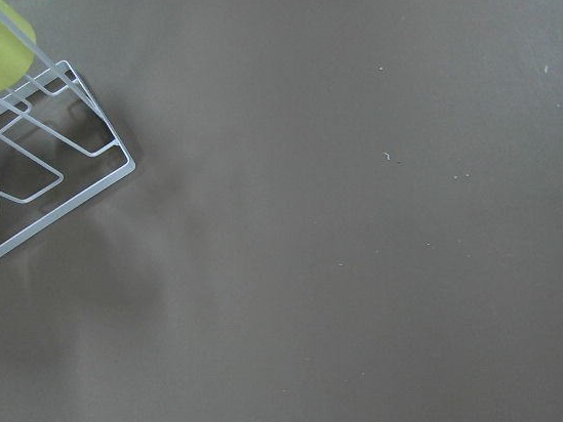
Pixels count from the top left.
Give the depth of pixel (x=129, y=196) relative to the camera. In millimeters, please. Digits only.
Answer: 432
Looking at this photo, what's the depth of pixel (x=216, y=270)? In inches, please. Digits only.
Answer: 15.9
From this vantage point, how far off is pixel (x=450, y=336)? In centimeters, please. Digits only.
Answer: 36.8
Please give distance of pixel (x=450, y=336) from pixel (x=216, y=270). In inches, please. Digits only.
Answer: 7.8
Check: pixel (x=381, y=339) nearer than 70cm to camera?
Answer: yes
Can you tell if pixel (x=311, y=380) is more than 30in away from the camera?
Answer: no
